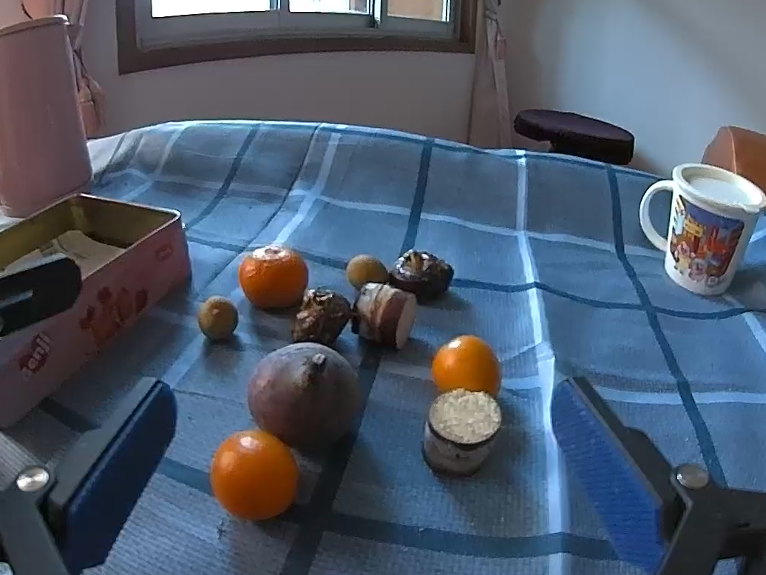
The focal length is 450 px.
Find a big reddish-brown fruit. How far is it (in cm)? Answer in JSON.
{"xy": [303, 394], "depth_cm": 17.9}
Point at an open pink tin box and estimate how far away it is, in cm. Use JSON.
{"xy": [92, 293], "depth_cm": 24.2}
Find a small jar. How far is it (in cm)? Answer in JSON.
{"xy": [461, 434], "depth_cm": 17.8}
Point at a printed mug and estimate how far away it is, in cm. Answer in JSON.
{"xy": [703, 230], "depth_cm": 30.2}
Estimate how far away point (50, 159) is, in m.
0.432
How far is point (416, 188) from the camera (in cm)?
45.6
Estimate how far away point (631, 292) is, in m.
0.329
